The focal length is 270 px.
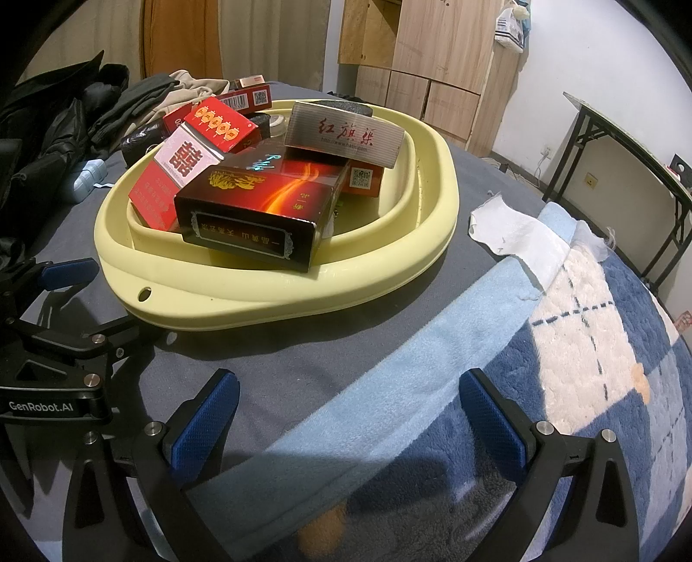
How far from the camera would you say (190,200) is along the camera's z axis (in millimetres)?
78

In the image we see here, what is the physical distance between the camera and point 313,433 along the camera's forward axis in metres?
0.083

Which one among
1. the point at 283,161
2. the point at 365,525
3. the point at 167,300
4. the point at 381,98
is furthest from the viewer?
the point at 381,98

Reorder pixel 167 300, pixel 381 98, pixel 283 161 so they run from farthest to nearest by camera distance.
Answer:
pixel 381 98, pixel 283 161, pixel 167 300

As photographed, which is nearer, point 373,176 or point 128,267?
point 128,267

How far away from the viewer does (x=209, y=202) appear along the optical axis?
0.078 m

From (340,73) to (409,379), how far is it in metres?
2.481

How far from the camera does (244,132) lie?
0.133 m

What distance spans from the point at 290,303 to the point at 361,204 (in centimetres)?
9.0

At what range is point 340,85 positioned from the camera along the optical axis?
6.074ft

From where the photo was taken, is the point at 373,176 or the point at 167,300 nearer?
the point at 167,300

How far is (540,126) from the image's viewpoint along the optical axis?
1190 millimetres

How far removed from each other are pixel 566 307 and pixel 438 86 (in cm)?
174.0

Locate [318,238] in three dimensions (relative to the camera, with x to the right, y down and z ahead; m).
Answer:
(-0.010, -0.015, 0.092)

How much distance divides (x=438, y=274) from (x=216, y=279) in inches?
4.47

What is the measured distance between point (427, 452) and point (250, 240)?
0.332 feet

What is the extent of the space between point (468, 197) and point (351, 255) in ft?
0.464

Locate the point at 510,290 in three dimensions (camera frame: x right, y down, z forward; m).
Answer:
(0.090, 0.004, 0.126)

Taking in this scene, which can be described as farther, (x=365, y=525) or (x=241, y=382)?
(x=241, y=382)

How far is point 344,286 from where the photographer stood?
0.317 ft

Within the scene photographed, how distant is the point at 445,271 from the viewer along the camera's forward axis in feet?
0.478

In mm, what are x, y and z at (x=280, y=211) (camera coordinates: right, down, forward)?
(-21, -22, 82)

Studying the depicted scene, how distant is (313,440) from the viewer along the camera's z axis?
3.21 inches
